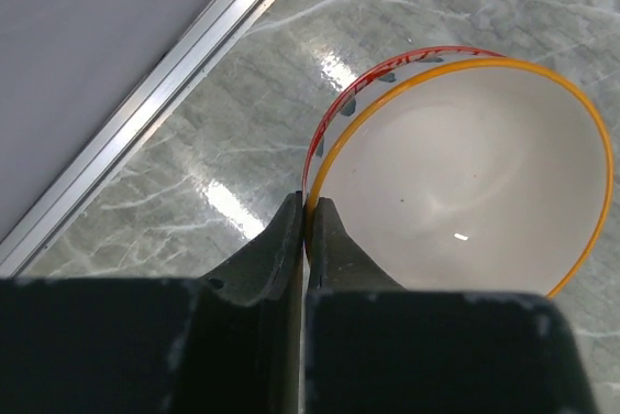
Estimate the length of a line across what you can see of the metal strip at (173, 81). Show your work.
Actual span ~ 2.3 cm
Edges: (157, 66), (186, 93)
Span in the image = sqrt((186 - 157)**2 + (93 - 66)**2) = 40 px
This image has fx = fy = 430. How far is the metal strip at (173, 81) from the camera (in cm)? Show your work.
Distance from the camera = focal length * actual span / span in the image = 430 * 2.3 / 40 = 24.7 cm
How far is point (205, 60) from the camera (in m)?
0.23
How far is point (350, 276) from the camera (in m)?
0.08
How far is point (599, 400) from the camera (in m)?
0.23
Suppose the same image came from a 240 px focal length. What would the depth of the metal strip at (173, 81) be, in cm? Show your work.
Distance from the camera = focal length * actual span / span in the image = 240 * 2.3 / 40 = 13.8 cm
